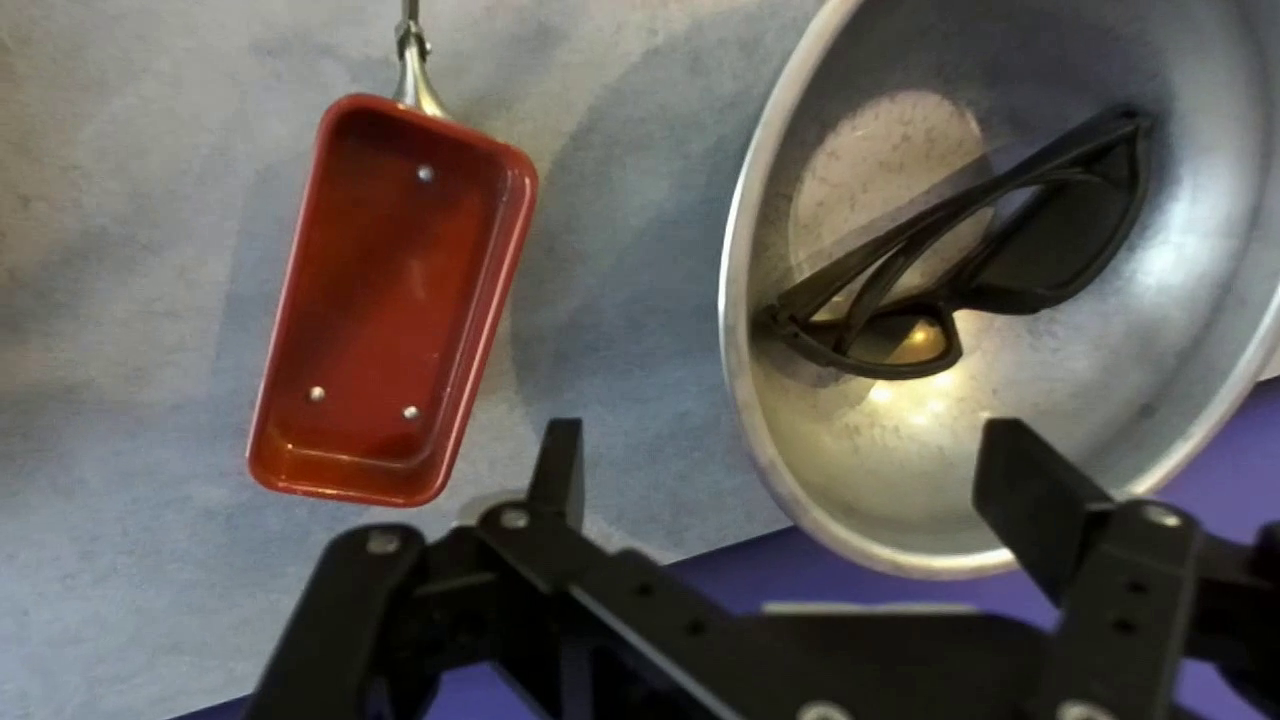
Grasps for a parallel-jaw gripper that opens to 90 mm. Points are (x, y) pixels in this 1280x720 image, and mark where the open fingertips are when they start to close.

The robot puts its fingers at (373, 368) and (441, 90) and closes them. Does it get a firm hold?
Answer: No

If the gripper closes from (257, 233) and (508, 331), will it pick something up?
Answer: Yes

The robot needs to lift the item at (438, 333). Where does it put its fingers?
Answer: [[247, 255], [515, 323]]

